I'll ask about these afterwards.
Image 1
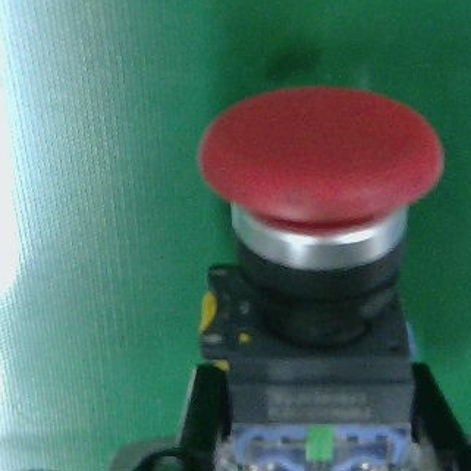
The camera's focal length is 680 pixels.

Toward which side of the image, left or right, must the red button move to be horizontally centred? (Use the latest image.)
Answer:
left
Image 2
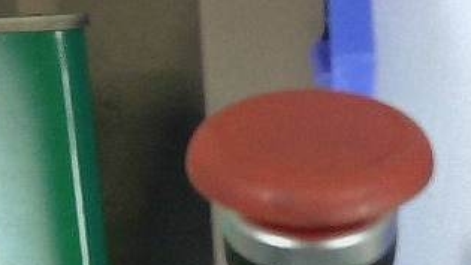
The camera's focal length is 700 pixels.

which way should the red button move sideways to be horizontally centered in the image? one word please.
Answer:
left
